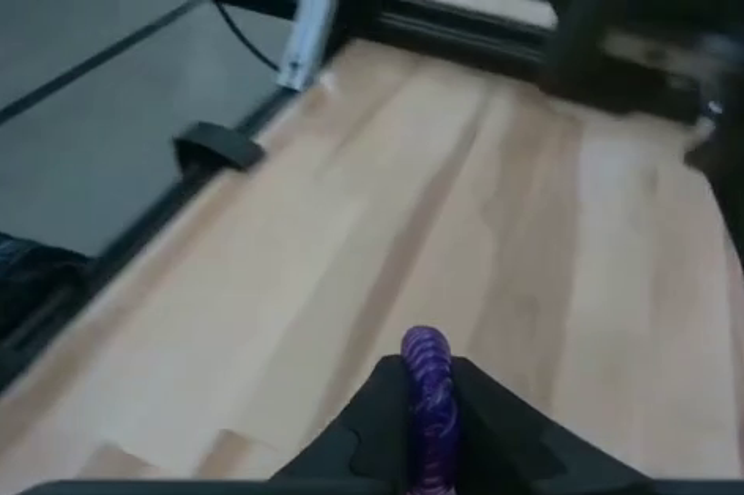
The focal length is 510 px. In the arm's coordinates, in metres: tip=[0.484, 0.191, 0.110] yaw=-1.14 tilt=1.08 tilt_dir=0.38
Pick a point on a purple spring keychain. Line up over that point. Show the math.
Purple spring keychain: pixel (429, 413)
Going straight down, the gripper lands at: (427, 373)
Error right in the image ≈ -0.003 m
Error up in the image ≈ -0.015 m
Image right, in the arm's axes = (cos(yaw), sin(yaw)) = (cos(-1.14), sin(-1.14)) = (0.418, -0.909)
Image up, in the arm's axes = (-sin(yaw), cos(yaw)) = (0.909, 0.418)
Move = error right × image right + error up × image up = -0.003 × (0.418, -0.909) + (-0.015) × (0.909, 0.418) = (-0.015, -0.004) m
Goal = tip + move = (0.484, 0.191) + (-0.015, -0.004) = (0.469, 0.187) m
Length of the move = √((-0.015)² + (-0.004)²) = 0.016 m
Lined up to begin with (within 0.02 m)? 0.016 < 0.02, so yes
